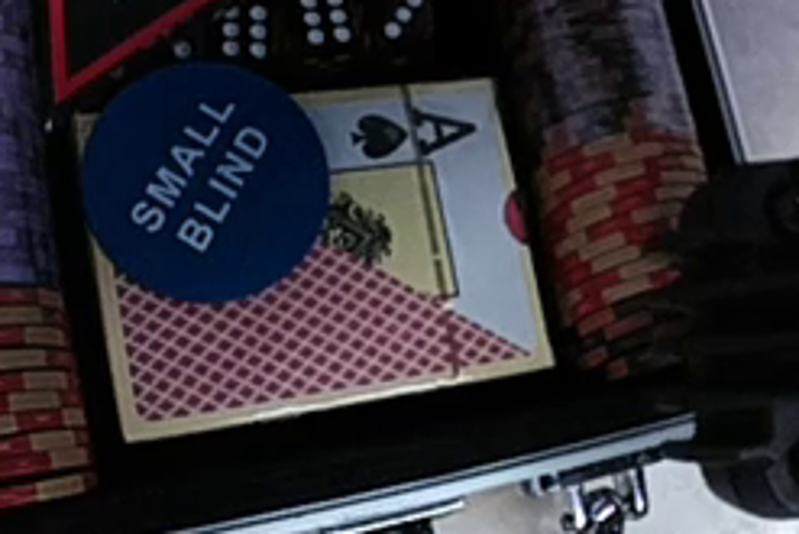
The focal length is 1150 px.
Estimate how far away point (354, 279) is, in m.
0.225
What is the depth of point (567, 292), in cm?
24.1
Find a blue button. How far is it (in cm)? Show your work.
Pixel: (205, 160)
Opposite edges: (85, 182), (328, 182)
Span in pixels = 328 − 85 = 243 px
Actual span ≈ 4.7 cm
Distance from the camera = focal length × actual span ÷ span in pixels = 1150 × 4.7 ÷ 243 = 22.2 cm
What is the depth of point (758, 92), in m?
0.312
